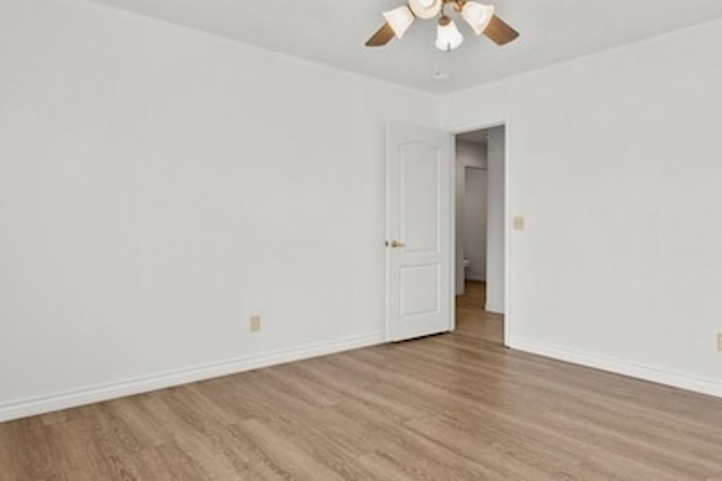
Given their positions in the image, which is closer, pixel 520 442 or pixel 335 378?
pixel 520 442

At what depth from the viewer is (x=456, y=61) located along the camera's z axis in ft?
12.2

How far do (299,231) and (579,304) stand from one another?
2396 millimetres

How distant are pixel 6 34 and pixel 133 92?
0.64 metres

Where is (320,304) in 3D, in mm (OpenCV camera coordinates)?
(-299, 550, 4117)

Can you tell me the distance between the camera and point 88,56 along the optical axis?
3197 mm

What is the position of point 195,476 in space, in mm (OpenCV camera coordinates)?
(-700, 1047, 2241)

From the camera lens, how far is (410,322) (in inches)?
175

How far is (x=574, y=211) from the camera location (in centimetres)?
353

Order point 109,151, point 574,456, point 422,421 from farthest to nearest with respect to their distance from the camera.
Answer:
1. point 109,151
2. point 422,421
3. point 574,456

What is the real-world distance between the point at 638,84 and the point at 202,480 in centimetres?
362

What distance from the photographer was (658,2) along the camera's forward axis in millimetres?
2502

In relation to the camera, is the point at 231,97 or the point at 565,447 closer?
the point at 565,447

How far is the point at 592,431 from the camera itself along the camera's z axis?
2331 mm

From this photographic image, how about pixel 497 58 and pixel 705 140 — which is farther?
pixel 497 58

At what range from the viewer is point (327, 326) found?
4153 mm

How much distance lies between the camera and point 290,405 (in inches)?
118

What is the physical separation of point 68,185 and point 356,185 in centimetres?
205

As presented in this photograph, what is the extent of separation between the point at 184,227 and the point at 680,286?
350 centimetres

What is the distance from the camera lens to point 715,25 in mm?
2651

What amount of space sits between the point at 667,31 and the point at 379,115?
2.48m

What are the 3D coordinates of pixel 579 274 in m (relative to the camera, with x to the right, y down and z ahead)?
(1.80, 0.28, 3.50)

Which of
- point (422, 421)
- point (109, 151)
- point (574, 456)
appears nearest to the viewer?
point (574, 456)
